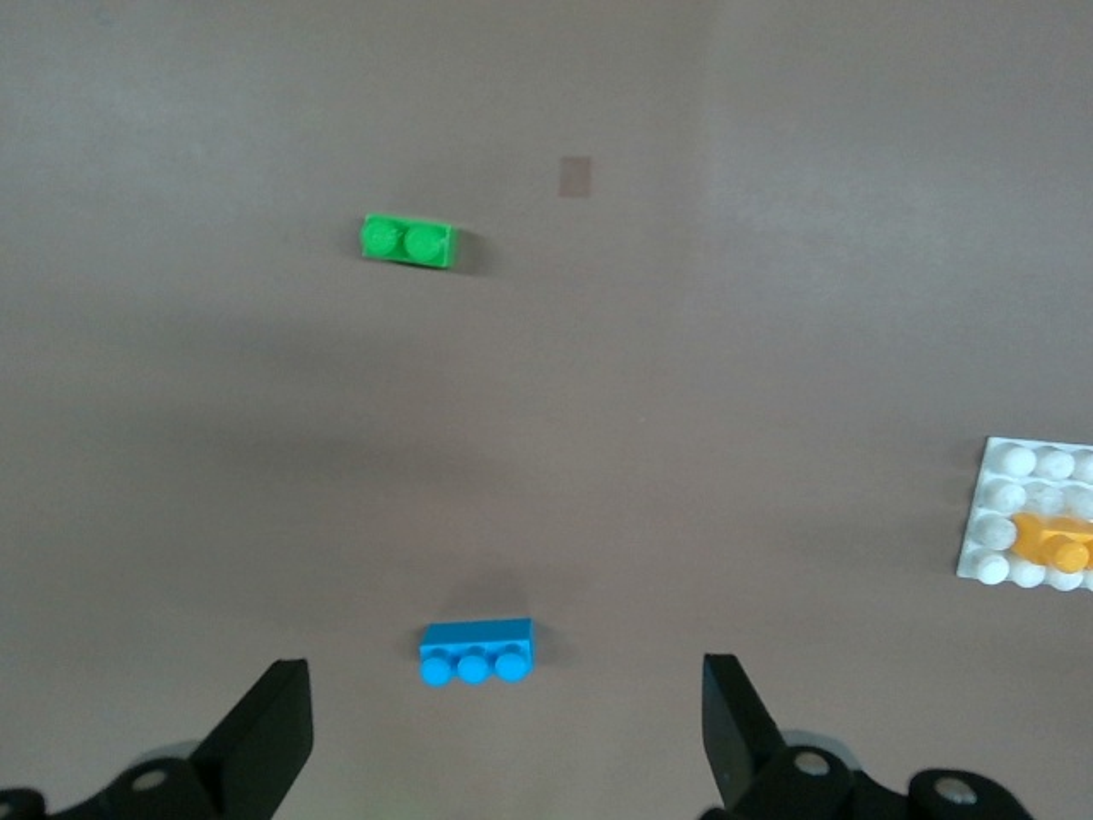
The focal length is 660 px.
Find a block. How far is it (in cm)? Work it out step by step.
Position in the image: (472, 650)
Opposite edges: (419, 655), (533, 649)
Apparent size = √((533 − 419)² + (655 − 649)²) = 114 px
True size ≈ 9.7 cm
Depth = focal length × true size / apparent size = 660 × 9.7 / 114 = 56.2 cm
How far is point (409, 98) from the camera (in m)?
0.506
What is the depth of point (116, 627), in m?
0.609
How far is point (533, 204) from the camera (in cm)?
52.0
